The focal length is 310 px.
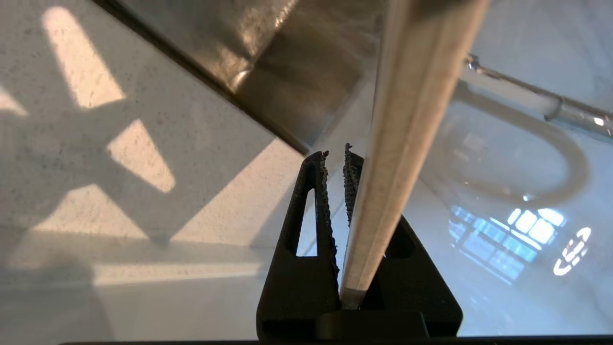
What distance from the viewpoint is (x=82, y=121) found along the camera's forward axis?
20.5cm

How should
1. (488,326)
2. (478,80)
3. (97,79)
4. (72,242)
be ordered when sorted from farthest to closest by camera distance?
(488,326), (478,80), (72,242), (97,79)

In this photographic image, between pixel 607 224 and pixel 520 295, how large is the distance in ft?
0.467

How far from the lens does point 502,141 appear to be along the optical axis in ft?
1.494

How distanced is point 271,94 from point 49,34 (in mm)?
382

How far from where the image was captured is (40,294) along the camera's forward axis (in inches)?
7.90

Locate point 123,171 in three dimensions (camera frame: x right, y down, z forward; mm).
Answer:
(-147, -1, 247)

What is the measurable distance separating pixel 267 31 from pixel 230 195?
33.4 cm

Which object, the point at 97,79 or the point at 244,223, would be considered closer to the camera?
the point at 97,79

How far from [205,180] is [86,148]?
119 millimetres

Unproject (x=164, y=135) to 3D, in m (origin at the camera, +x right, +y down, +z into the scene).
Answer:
(-0.119, -0.031, 0.258)

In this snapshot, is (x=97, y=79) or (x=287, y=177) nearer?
(x=97, y=79)

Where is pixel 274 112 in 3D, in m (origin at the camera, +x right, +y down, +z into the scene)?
(-0.055, -0.104, 0.526)

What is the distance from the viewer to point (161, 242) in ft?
1.033

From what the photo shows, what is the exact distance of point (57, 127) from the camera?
0.196 metres

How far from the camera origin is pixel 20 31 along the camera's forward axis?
160 millimetres

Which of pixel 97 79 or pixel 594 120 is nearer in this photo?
pixel 97 79

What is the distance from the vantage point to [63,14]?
16.9 cm

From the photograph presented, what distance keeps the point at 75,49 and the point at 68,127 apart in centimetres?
5.2

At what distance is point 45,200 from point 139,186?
65 mm

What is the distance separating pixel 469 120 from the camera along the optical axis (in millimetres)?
475

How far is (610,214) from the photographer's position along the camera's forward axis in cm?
39.3

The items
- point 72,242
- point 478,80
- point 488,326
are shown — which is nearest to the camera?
point 72,242
